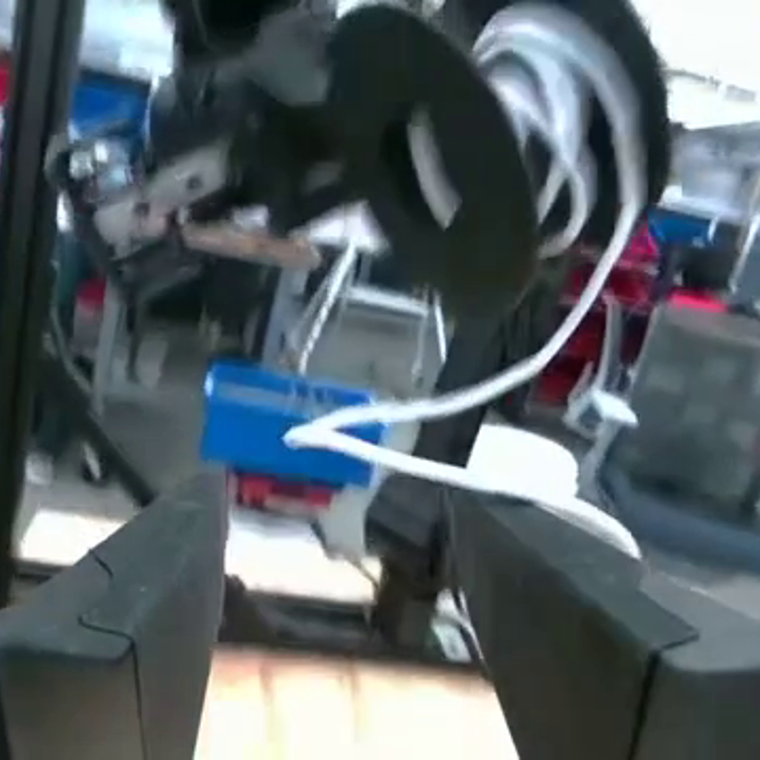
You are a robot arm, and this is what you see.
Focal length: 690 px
**Question:** Is the robot's tool lined up with the reel at (442,104), allowing 3 cm of error?
A) Yes
B) No
**Answer:** B)

